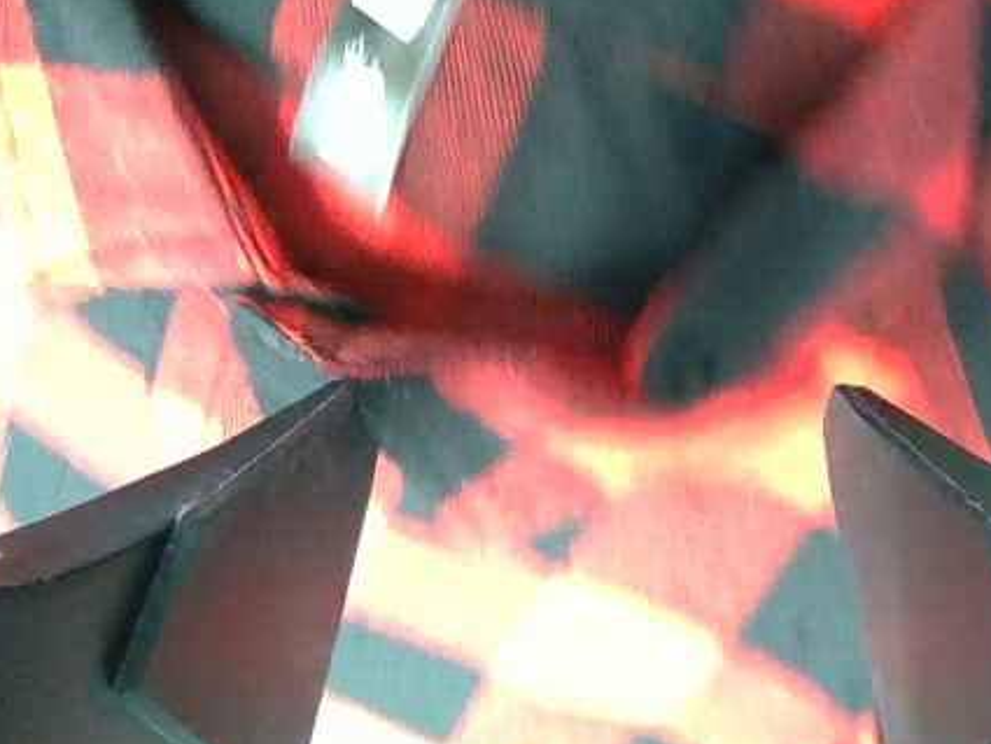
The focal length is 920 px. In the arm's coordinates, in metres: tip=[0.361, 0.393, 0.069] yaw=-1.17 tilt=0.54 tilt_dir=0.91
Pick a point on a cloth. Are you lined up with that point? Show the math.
Cloth: at (768, 136)
Going straight down, the gripper lands at: (597, 396)
Error right in the picture ≈ 0.023 m
Error up in the picture ≈ 0.041 m
Picture right, in the arm's axes = (cos(yaw), sin(yaw)) = (cos(-1.17), sin(-1.17)) = (0.390, -0.921)
Picture up, in the arm's axes = (-sin(yaw), cos(yaw)) = (0.921, 0.390)
Move = error right · picture right + error up · picture up = 0.023 · (0.390, -0.921) + 0.041 · (0.921, 0.390) = (0.047, -0.005) m
Target = tip + move = (0.361, 0.393) + (0.047, -0.005) = (0.408, 0.388) m
Length of the move = √(0.047² + (-0.005)²) = 0.047 m
Lined up (within 0.02 m)? 0.047 ≥ 0.02, so no
